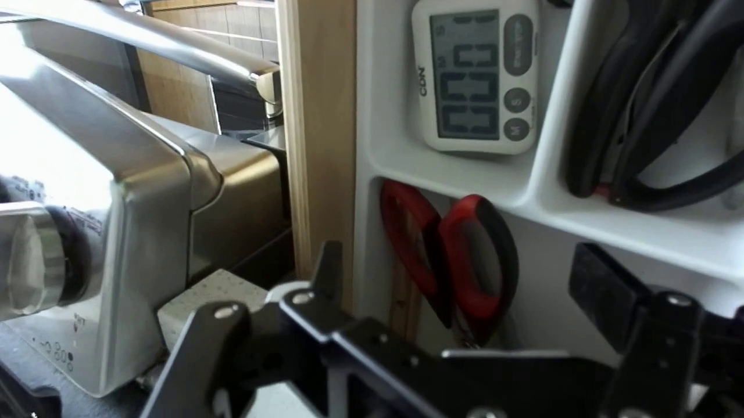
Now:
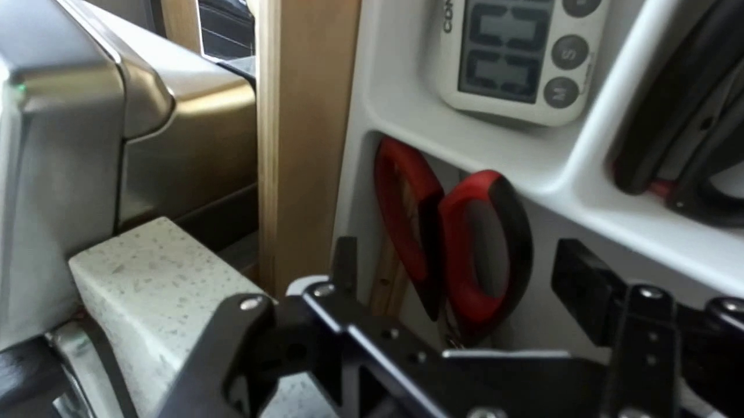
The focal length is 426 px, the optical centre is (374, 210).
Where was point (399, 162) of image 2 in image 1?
[400, 198]
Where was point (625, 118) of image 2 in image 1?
[566, 142]
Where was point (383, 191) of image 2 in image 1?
[390, 224]
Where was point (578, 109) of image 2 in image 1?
[531, 139]
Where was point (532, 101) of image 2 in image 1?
[497, 138]
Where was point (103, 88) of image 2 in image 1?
[176, 175]
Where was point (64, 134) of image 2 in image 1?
[153, 213]
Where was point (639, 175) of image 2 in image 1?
[584, 182]
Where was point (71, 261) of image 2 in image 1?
[159, 312]
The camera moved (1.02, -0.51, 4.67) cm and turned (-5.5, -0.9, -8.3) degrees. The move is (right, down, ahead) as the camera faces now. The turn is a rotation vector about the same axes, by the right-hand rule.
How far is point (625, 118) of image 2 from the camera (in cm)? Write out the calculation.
Match in image 1: (566, 142)
Lens distortion: small
Corrected for the turn = (566, 142) rotated by (5.5, 0.9, 8.3) degrees = (588, 129)
Parallax in x = 588 − 625 = -37 px
Pixels from centre = 588 − 374 = 214 px
Depth = (focal length × move right − pixels from centre × move ahead) ÷ parallax = (426 × 1.02 − 214 × 4.67) ÷ (-37) = (434.52 − 999.38) ÷ (-37) = -564.86 ÷ (-37) = 15.3 cm
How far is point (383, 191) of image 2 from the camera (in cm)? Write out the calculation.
Match in image 1: (390, 224)
Lens distortion: small
Corrected for the turn = (390, 224) rotated by (5.5, 0.9, 8.3) degrees = (397, 186)
Parallax in x = 397 − 383 = 14 px
Pixels from centre = 397 − 374 = 23 px
Depth = (focal length × move right − pixels from centre × move ahead) ÷ parallax = (426 × 1.02 − 23 × 4.67) ÷ 14 = (434.52 − 107.41) ÷ 14 = 327.11 ÷ 14 = 23.4 cm
